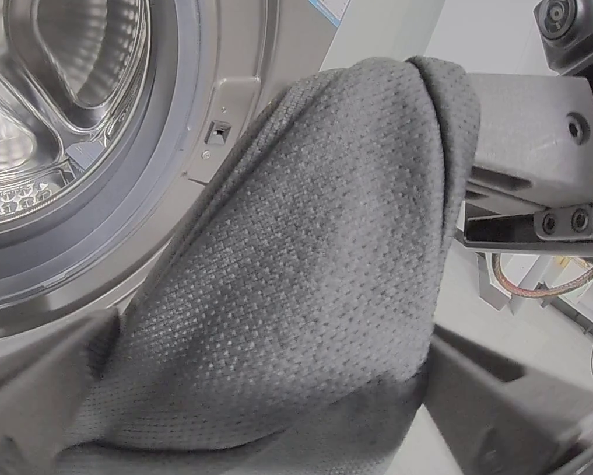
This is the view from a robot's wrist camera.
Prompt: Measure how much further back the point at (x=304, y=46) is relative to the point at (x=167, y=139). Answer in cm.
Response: 3.8 cm

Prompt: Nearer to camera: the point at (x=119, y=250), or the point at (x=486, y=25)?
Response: the point at (x=119, y=250)

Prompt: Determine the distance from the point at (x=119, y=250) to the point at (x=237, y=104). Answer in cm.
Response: 16.3 cm

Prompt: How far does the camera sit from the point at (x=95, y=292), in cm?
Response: 24.4 cm

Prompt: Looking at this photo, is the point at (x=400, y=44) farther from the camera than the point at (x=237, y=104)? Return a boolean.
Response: true

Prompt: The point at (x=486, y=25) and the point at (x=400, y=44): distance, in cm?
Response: 92.7 cm

